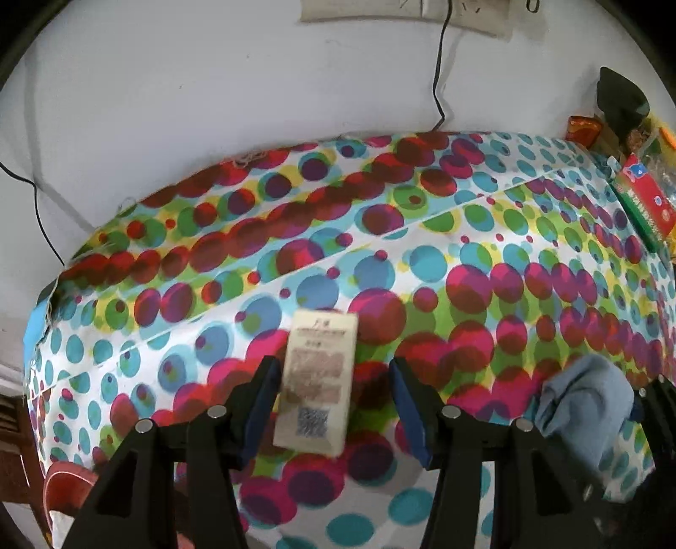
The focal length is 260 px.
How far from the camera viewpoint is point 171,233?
0.169 metres

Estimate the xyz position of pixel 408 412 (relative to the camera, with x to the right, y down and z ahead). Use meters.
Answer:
(0.027, 0.045, 0.085)

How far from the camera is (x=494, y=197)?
0.541ft

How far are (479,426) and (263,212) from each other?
175 mm

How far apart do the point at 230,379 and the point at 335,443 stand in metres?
0.071

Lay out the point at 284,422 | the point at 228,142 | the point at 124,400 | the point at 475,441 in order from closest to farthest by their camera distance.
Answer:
the point at 475,441
the point at 284,422
the point at 124,400
the point at 228,142

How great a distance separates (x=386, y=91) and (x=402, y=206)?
98mm

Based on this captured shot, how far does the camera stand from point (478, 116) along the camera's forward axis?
0.597 feet

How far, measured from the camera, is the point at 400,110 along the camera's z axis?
6.77 inches

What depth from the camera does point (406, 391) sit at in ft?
0.295

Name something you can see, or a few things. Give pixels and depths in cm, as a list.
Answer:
- polka-dot cloth (465,237): 15.2 cm
- cream box (317,382): 9.9 cm

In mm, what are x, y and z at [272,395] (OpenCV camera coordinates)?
(-26, 43, 100)

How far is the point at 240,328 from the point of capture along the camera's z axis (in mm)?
140

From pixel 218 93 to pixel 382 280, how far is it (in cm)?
16.6

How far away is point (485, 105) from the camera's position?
0.560ft

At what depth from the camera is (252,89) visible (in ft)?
0.424

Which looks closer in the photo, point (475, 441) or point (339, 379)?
point (475, 441)

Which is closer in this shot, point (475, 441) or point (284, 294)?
point (475, 441)
